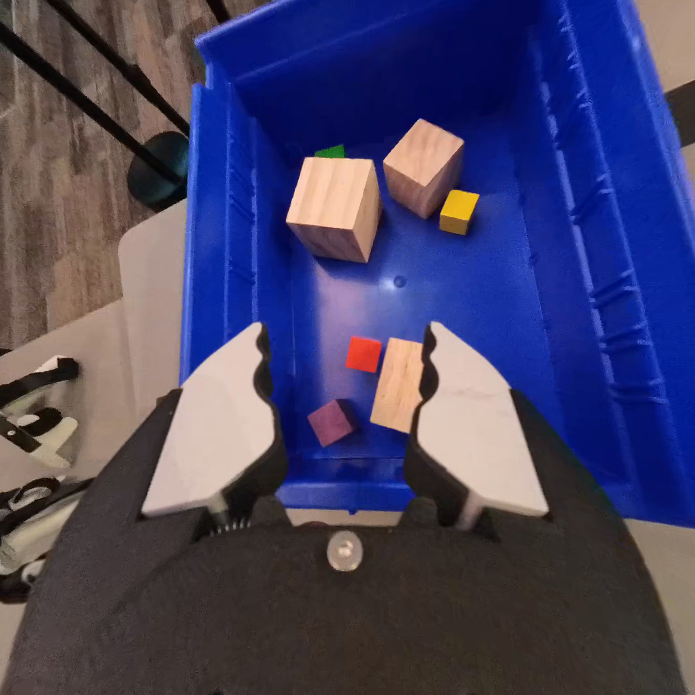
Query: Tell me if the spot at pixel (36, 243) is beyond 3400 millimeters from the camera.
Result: No.
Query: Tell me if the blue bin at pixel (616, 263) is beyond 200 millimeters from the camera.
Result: No.
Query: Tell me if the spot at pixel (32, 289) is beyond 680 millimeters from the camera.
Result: Yes.
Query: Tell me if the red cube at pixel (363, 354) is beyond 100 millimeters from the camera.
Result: Yes.
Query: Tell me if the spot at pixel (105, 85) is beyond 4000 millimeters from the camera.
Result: No.
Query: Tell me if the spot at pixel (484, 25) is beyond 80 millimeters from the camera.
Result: Yes.
